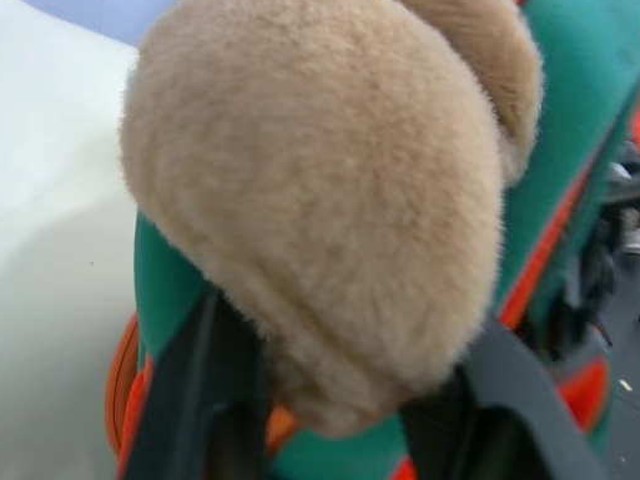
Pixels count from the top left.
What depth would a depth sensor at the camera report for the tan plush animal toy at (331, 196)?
2.4in
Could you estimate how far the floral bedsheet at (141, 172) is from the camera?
Floral bedsheet not visible
